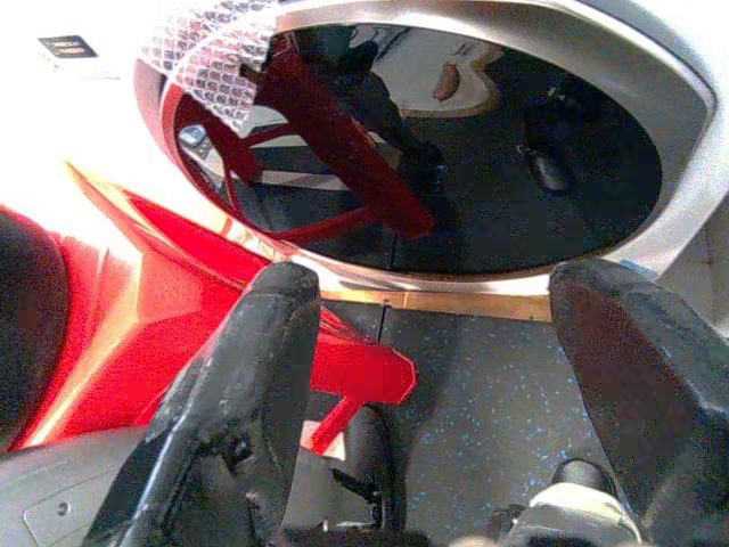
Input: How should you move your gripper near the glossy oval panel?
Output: Move slowly and keep your fingertips from knocking or scraping its shiny surface.
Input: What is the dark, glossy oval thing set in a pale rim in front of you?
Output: It looks like a shiny, reflective panel or door on the front of a white unit.
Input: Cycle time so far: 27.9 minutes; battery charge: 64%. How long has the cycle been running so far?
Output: 27.9 minutes
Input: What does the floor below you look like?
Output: Dark with blue specks
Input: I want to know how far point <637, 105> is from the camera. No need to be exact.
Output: about 10 inches
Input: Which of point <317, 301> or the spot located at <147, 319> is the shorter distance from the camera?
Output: point <317, 301>
